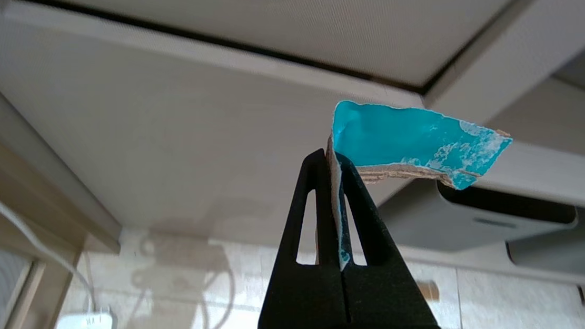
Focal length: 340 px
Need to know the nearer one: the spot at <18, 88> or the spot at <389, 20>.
Closer: the spot at <389, 20>

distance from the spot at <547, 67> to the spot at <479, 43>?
Best guess: 4.8 cm.

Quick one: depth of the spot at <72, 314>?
60.6 cm from the camera.

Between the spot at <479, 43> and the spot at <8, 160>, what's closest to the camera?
Pretty sure it's the spot at <479, 43>.

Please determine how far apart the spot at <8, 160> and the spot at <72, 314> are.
I get 38.7 cm.

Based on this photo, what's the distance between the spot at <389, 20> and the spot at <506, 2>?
Best guess: 6.4 cm.

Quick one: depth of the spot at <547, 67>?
21.7 cm, roughly.

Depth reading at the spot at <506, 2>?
Roughly 19.1 cm from the viewpoint.

